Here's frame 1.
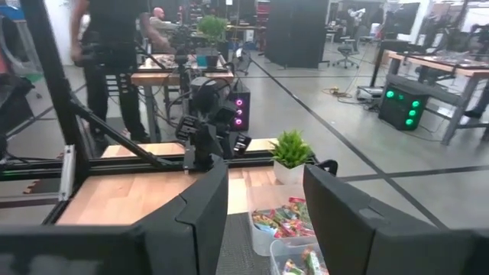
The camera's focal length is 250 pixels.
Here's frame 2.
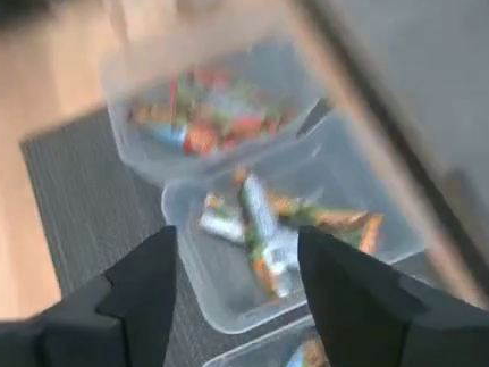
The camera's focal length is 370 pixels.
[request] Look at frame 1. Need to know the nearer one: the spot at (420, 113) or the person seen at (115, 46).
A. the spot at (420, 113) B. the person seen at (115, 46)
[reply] B
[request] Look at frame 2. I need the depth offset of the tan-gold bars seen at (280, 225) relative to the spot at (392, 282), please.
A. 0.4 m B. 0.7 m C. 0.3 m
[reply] C
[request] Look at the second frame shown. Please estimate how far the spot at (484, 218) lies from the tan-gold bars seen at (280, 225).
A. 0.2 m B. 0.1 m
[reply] A
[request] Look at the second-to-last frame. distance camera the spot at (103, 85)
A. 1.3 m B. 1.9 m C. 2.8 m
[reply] B
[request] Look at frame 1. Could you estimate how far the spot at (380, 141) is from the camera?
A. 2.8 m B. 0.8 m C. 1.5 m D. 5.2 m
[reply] A
